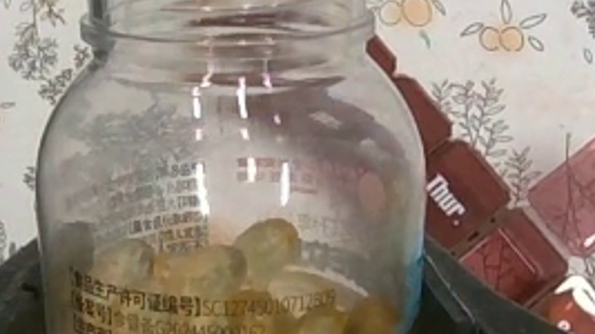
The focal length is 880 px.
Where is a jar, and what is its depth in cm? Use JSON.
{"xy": [232, 156], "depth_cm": 9.8}
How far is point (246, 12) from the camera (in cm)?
9.3
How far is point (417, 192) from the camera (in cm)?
11.2
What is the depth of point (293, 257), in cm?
9.9
